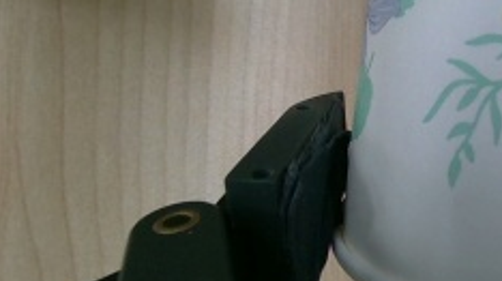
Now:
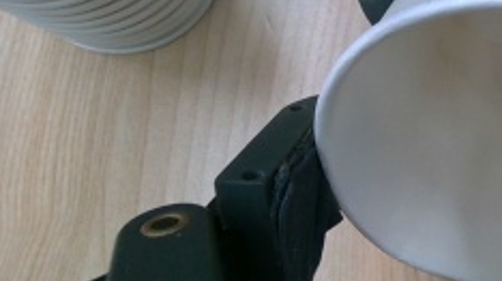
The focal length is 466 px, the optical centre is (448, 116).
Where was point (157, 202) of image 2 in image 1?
[87, 160]
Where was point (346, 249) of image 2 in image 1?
hidden
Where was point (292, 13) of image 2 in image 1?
out of view
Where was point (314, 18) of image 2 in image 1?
out of view
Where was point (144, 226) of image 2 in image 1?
on the gripper
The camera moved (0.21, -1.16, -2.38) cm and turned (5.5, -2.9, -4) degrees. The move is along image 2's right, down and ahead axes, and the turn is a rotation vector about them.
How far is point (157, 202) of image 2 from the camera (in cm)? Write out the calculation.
Same point in image 1: (87, 160)
Lens distortion: small
With the camera's turn undone = (87, 160) rotated by (-5.5, 2.9, 4) degrees = (116, 179)
Disparity in x = 116 - 157 = -41 px
Pixels from centre = 116 - 448 = -332 px
Depth = (focal length * move right - pixels from centre * move ahead) / disparity = (466 * 0.21 - (-332) * (-2.38)) / (-41) = (97.86 - 790.16) / (-41) = -692.3 / (-41) = 16.9 cm
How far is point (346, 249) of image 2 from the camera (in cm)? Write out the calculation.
Same point in image 1: hidden, so can't triangulate
Depth by eye ~ 17.0 cm
